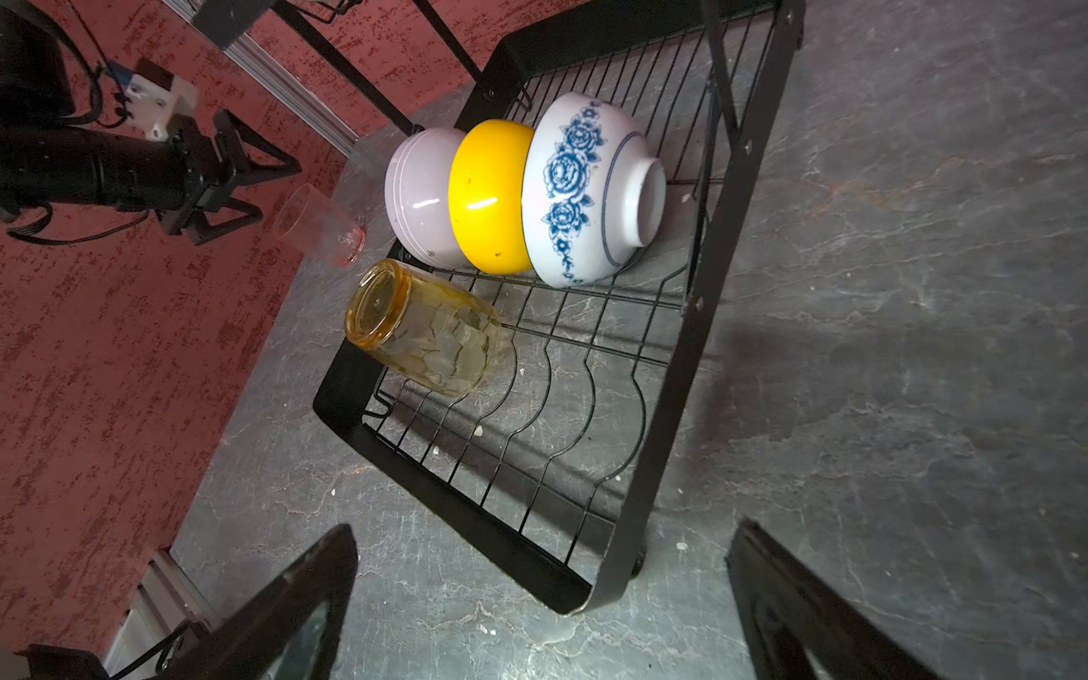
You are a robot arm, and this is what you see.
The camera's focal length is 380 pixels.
Q: On screen, must the blue-and-white bowl at (587, 188) move down or up to reach the upturned amber tumbler?
A: Down
Q: Is the upturned amber tumbler narrower than a width of 10 cm? Return a boolean.
A: True
Q: To bring the upturned amber tumbler to the blue-and-white bowl at (587, 188), should the robot move it toward the left or the right side of the image?
A: Right
Q: The yellow bowl at (488, 194) needs to end up where the upturned amber tumbler at (423, 327) is; how far left/right, up/down and forward/back should it go by the camera's axes?
A: 4.4 cm to the left, then 8.4 cm down, then 0.1 cm forward
